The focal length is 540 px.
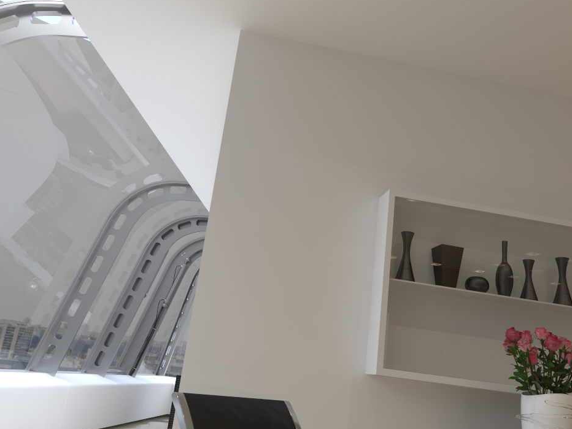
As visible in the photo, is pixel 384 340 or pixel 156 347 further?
pixel 156 347

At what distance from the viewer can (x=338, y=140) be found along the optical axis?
9.90ft

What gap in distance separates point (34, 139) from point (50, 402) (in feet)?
9.65

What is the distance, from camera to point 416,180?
303cm

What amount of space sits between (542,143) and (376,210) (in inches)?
44.8

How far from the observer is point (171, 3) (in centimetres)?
295

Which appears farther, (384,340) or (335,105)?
(335,105)

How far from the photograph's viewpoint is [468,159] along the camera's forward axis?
3116 mm

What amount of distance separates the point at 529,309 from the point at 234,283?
1.49m

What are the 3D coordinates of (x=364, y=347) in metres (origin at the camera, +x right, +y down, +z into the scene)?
(0.39, 0.67, 2.74)

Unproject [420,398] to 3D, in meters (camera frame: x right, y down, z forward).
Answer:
(0.67, 0.91, 2.72)

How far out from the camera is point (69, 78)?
4.56m

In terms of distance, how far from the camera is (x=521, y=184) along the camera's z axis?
3129mm

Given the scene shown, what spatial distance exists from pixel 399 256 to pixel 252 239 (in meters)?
0.74

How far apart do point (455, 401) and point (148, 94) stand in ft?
9.50

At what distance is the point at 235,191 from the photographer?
2842mm

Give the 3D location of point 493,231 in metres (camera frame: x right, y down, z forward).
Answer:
(1.08, 0.09, 2.83)

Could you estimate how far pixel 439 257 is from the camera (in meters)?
2.75

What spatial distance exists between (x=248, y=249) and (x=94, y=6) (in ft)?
5.38

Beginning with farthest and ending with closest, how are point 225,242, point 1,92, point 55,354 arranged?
point 55,354 → point 1,92 → point 225,242

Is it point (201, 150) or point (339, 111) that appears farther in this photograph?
point (201, 150)

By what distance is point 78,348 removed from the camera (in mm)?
7478

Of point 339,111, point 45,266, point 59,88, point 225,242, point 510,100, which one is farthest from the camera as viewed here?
point 45,266
